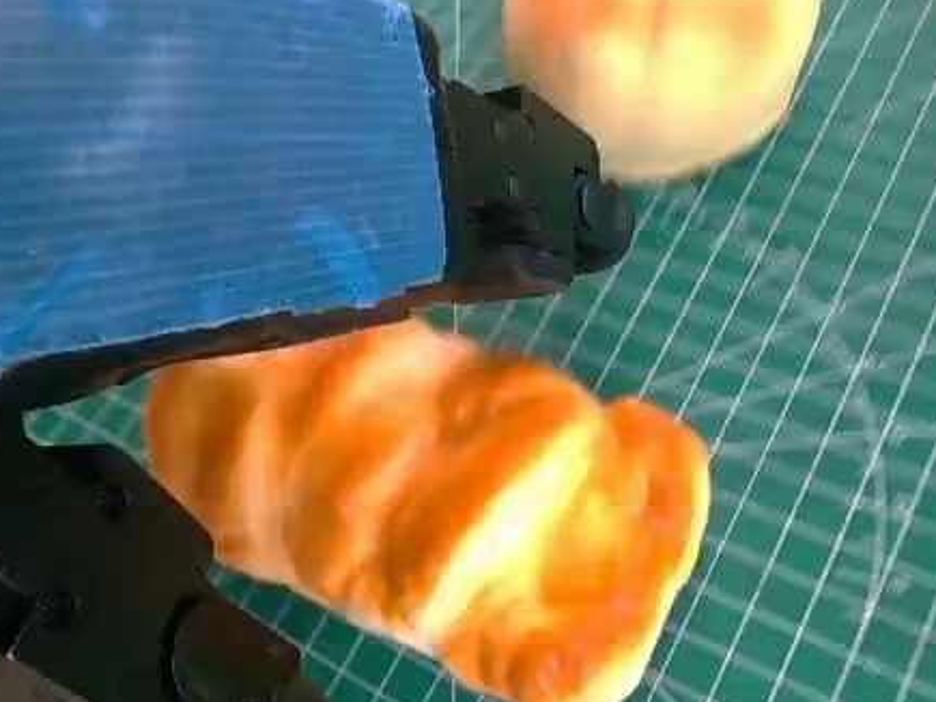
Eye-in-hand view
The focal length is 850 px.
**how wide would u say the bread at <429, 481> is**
I'd estimate 5.7 cm.

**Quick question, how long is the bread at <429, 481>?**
around 10.4 cm

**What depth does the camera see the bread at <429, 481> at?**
14.5 cm.

